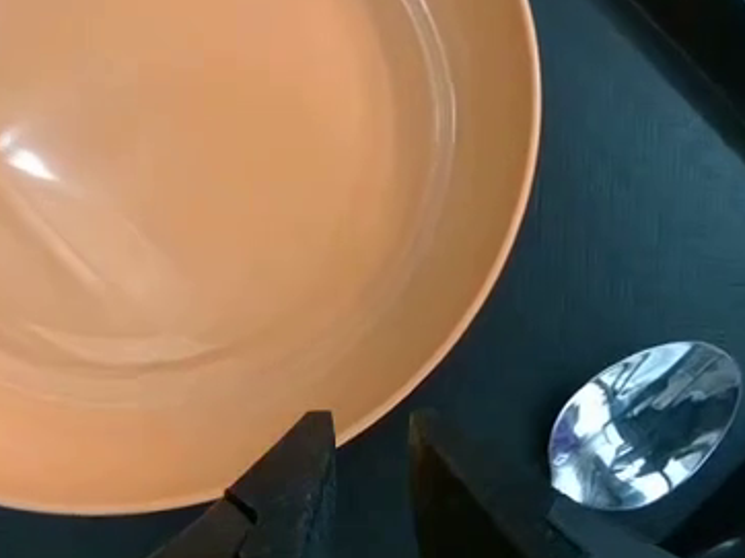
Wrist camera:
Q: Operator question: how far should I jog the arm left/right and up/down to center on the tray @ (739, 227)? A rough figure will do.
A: right: 14 centimetres; up: 1 centimetre
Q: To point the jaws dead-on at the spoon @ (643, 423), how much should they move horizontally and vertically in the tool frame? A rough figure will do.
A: right: 9 centimetres; down: 5 centimetres
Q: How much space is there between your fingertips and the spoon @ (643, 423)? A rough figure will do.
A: about 13 centimetres
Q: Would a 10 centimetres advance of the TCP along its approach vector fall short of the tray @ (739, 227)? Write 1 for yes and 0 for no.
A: 1
